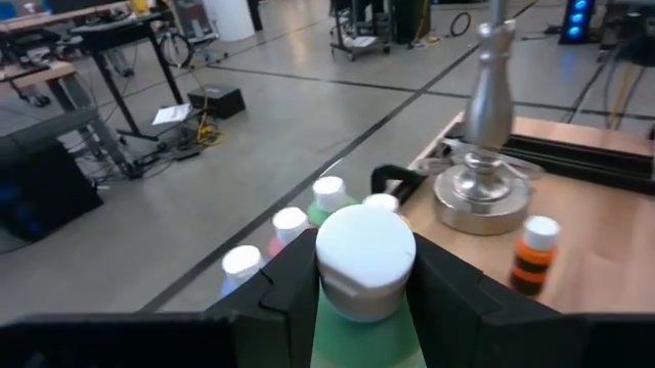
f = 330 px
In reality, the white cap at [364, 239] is 2cm wide.
